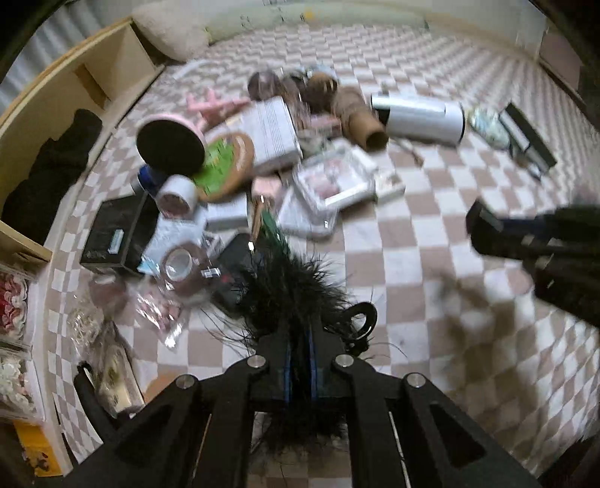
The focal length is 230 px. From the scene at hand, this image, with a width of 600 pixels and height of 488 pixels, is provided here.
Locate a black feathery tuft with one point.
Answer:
[289, 289]

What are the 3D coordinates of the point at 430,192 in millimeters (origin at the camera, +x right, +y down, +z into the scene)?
(160, -80, 239)

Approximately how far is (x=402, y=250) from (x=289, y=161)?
155 millimetres

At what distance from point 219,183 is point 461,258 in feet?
0.906

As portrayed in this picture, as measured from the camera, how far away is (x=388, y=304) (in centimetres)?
20.1

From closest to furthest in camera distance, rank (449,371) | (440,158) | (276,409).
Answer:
(276,409) → (449,371) → (440,158)

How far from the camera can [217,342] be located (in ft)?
0.674

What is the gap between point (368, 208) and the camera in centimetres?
24.8

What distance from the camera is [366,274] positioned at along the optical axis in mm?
218

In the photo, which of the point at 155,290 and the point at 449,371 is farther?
the point at 155,290

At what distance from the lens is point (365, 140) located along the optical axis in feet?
0.825

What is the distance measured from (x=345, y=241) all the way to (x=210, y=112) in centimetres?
26.5

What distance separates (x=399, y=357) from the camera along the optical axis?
0.589ft

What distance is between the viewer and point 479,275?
0.619 ft

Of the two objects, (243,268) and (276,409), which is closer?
(276,409)

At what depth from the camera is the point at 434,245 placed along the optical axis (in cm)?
21.4

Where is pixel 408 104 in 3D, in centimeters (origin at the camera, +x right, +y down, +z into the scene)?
(14.6, -20.3, 23.1)

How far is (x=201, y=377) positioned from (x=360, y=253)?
20.2 centimetres
